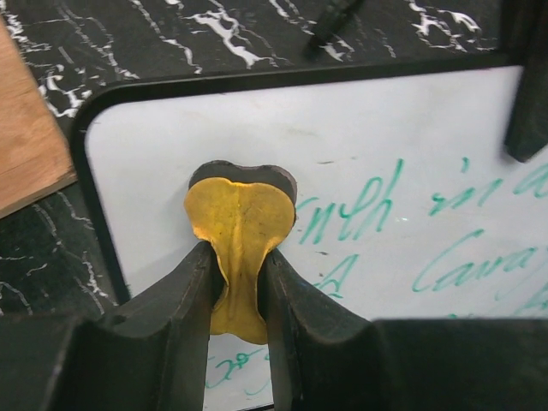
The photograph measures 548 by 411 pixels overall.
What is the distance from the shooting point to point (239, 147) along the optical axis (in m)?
0.132

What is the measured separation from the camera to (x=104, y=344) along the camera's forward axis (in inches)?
1.56

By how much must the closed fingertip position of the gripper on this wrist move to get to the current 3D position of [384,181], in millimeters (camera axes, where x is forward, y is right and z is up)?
(3, 59, 29)

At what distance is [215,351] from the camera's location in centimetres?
19.2

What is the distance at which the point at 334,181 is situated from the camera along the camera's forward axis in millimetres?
147

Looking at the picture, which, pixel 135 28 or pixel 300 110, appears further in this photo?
pixel 135 28

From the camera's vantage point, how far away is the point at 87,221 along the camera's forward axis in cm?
24.6

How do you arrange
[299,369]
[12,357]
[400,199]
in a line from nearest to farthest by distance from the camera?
[12,357], [299,369], [400,199]

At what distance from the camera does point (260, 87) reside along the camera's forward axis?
0.403ft

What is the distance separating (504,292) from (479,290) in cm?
2.1

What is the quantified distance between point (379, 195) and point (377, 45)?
0.211m

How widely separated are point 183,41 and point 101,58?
6.4 cm

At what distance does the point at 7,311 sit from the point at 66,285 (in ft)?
0.131

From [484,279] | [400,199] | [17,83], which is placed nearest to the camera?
[400,199]

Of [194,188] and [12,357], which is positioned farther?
[194,188]

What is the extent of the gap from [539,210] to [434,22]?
0.215 metres

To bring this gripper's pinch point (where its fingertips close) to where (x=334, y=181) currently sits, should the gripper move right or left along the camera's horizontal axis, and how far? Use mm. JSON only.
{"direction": "right", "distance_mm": 38}

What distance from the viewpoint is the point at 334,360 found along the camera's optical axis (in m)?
0.045

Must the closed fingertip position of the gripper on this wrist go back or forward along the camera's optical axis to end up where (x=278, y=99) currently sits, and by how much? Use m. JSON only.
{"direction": "back", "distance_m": 0.024}

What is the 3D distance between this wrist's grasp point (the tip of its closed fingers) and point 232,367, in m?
0.091

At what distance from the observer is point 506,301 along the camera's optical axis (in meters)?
0.231

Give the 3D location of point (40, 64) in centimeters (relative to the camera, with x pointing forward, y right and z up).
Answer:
(26.2, -17.5, 10.6)

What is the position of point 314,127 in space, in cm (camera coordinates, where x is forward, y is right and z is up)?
(13.1, 1.4, 2.7)

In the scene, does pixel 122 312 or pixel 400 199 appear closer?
pixel 122 312

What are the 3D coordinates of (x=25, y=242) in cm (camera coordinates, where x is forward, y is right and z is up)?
(23.5, -16.8, -2.5)

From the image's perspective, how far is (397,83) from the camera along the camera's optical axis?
128 millimetres

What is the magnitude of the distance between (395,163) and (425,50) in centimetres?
22.7
